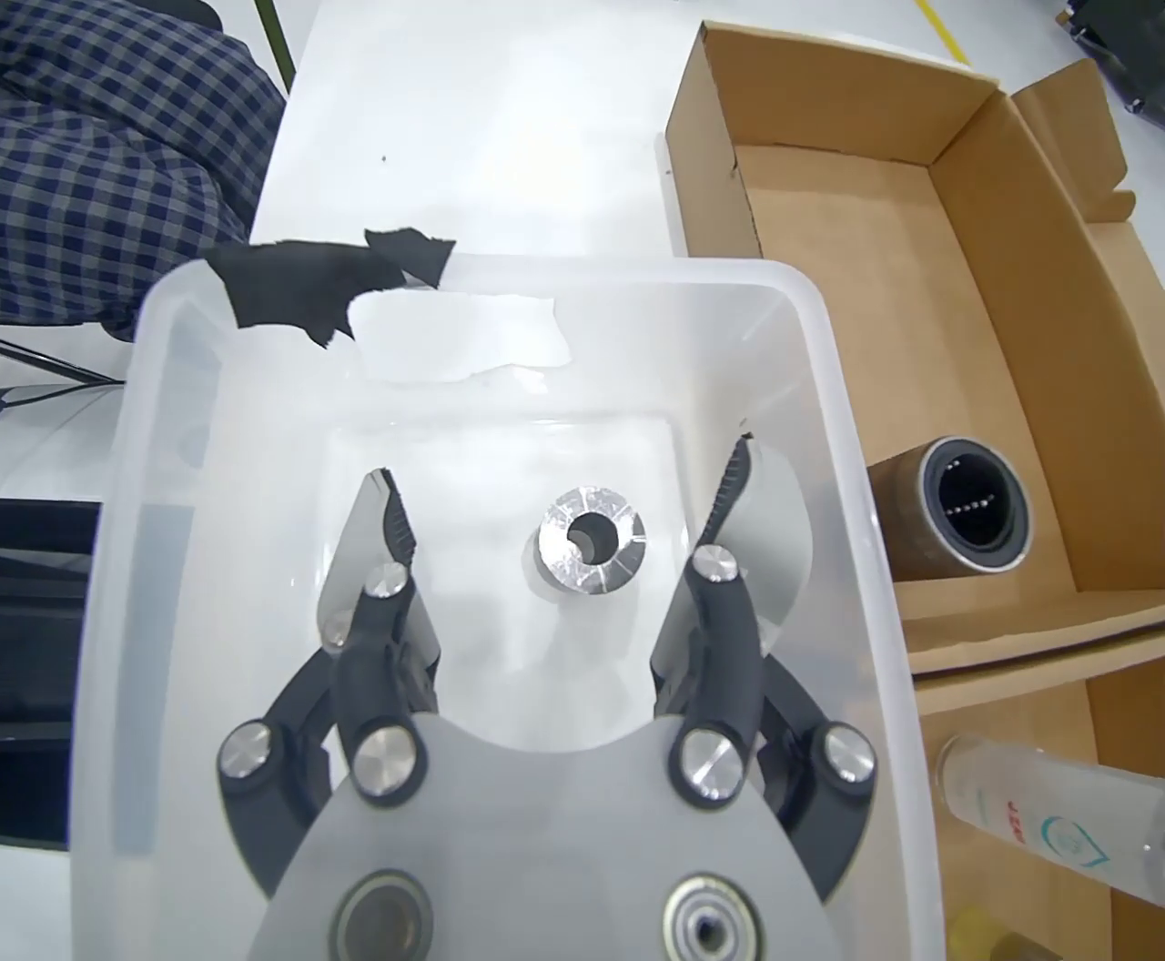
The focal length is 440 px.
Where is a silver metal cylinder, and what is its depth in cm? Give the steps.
Location: (588, 541)
Opposite edges: (537, 532), (645, 548)
Size in the image = sqrt((645 - 537)^2 + (548 - 532)^2) = 109 px
Physical size: about 3.8 cm
Depth = focal length * physical size / size in the image = 440 * 3.8 / 109 = 15.3 cm
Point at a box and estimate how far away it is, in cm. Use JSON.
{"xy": [960, 228], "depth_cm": 27.3}
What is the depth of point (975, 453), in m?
0.150
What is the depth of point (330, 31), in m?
0.281
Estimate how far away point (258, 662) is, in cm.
15.6
